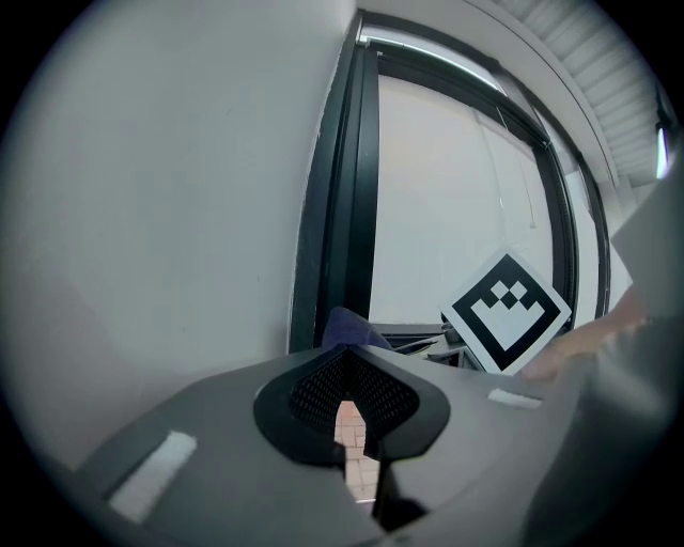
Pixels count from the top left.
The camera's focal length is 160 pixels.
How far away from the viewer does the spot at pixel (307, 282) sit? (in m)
Looks like 0.194 m.
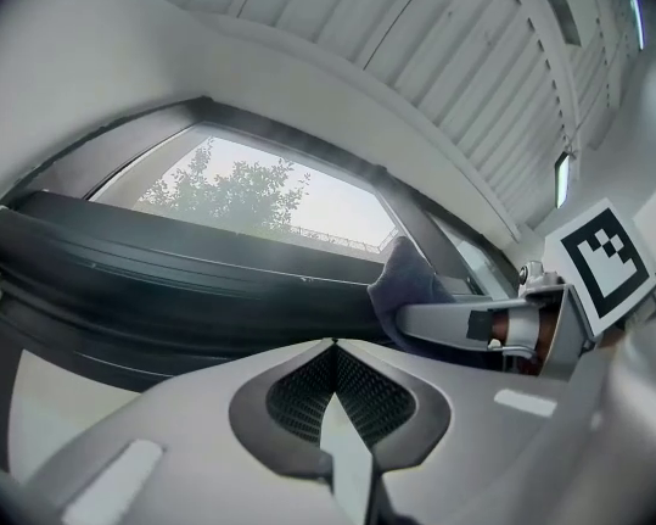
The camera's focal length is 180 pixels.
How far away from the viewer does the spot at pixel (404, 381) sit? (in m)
Looks like 0.065 m.
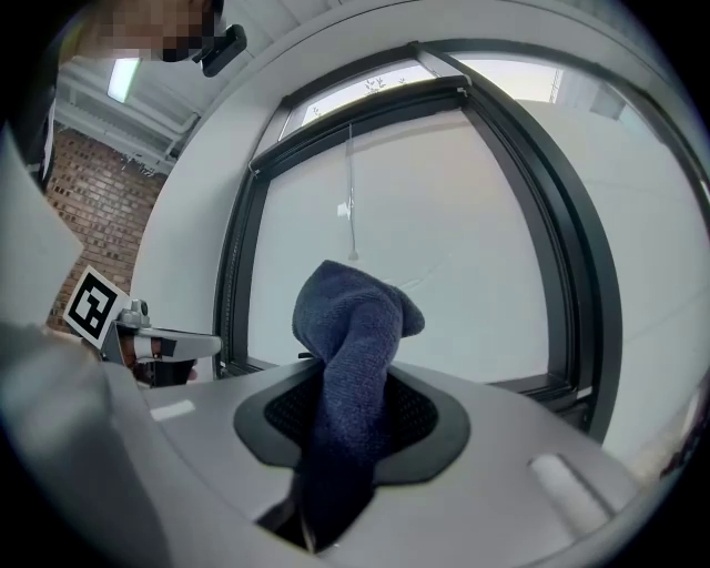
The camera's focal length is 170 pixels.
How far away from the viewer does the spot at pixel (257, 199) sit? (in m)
Looks like 0.587 m.
